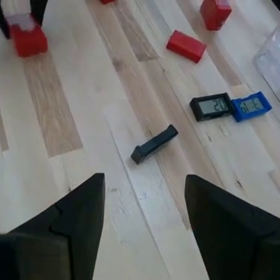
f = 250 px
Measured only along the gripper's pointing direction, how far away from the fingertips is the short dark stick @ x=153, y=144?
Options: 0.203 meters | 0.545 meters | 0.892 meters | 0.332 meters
0.203 meters
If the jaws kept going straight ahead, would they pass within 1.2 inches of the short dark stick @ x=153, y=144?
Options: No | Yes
No
